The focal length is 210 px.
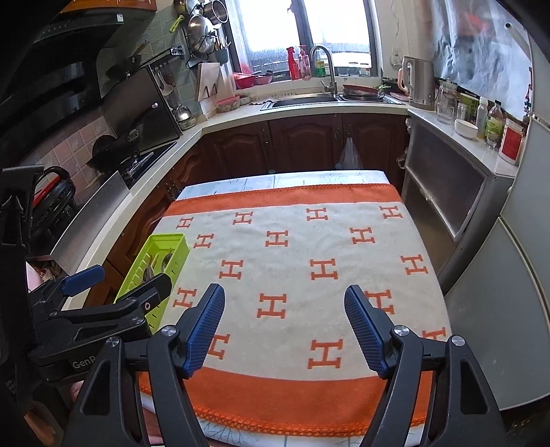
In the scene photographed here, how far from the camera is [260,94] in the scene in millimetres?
1253

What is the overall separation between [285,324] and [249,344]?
65 mm

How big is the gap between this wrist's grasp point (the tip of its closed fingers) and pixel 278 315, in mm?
209

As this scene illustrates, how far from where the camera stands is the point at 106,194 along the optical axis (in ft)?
1.461

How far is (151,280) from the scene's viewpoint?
12.6 centimetres

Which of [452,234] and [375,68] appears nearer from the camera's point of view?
[452,234]

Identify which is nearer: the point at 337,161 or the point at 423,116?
the point at 423,116

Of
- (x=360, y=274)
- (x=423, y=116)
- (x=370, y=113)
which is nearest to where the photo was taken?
(x=360, y=274)

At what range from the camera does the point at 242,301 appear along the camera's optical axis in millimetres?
346

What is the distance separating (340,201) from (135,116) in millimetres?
1082

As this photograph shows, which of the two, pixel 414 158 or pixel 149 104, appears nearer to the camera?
pixel 149 104

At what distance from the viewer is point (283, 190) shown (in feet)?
1.826

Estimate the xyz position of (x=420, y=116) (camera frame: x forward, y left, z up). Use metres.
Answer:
(0.689, -0.612, 0.541)

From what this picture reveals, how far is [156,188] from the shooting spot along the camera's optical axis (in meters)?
0.642

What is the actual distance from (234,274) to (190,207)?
30.6cm

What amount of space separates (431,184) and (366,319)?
943mm

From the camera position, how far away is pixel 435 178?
2.342ft

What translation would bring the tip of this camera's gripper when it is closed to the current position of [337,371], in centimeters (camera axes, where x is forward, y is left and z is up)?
(11.2, -7.1, -15.0)

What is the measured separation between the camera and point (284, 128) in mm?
951

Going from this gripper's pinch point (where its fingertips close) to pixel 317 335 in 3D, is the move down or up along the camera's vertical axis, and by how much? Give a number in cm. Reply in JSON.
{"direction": "down", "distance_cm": 11.0}

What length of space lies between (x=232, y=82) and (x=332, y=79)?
712 mm

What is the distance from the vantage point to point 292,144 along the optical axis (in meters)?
1.011

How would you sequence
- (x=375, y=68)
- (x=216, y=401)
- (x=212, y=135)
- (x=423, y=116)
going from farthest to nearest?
(x=375, y=68), (x=212, y=135), (x=423, y=116), (x=216, y=401)

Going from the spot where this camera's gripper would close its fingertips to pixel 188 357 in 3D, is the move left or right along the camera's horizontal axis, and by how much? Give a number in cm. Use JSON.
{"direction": "left", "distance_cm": 3.9}

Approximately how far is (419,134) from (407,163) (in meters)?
0.203

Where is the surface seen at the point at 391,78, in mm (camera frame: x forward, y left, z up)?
(963, -707, 1044)

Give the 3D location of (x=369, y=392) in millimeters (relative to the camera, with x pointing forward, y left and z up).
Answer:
(208, -114, -209)
